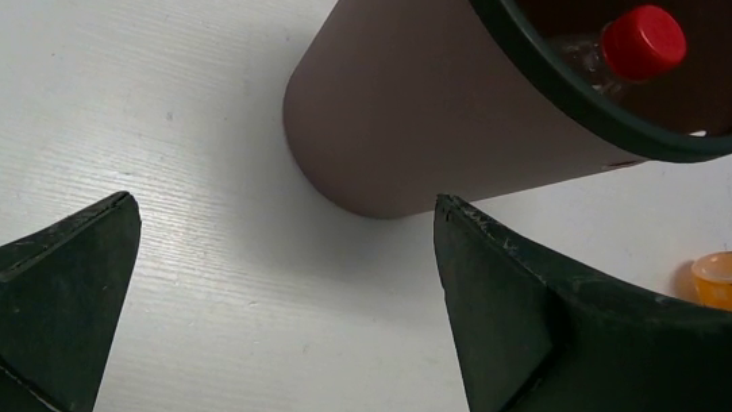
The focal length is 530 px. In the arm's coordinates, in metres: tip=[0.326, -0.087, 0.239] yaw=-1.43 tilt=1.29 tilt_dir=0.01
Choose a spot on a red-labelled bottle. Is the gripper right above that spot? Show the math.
Red-labelled bottle: at (639, 46)
Where the gripper would land: (161, 289)
Offset right in the image ≈ 0.164 m
Offset up in the image ≈ 0.087 m
Image right, in the arm's axes = (cos(yaw), sin(yaw)) = (cos(-1.43), sin(-1.43)) = (0.140, -0.990)
Image up, in the arm's axes = (-sin(yaw), cos(yaw)) = (0.990, 0.140)
Move = offset right * image right + offset up * image up = 0.164 * (0.140, -0.990) + 0.087 * (0.990, 0.140) = (0.109, -0.150) m
New position = tip + move = (0.326, -0.087) + (0.109, -0.150) = (0.435, -0.237) m
Length of the move = sqrt(0.109^2 + (-0.150)^2) = 0.185 m
Lined up (within 0.02 m)? 0.185 >= 0.02, so no
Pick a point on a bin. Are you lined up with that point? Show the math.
Bin: at (431, 87)
Where the gripper would land: (161, 289)
Offset right in the image ≈ 0.082 m
Offset up in the image ≈ 0.071 m
Image right, in the arm's axes = (cos(yaw), sin(yaw)) = (cos(-1.43), sin(-1.43)) = (0.140, -0.990)
Image up, in the arm's axes = (-sin(yaw), cos(yaw)) = (0.990, 0.140)
Move = offset right * image right + offset up * image up = 0.082 * (0.140, -0.990) + 0.071 * (0.990, 0.140) = (0.082, -0.071) m
New position = tip + move = (0.326, -0.087) + (0.082, -0.071) = (0.408, -0.158) m
Length of the move = sqrt(0.082^2 + (-0.071)^2) = 0.108 m
Lined up (within 0.02 m)? 0.108 >= 0.02, so no
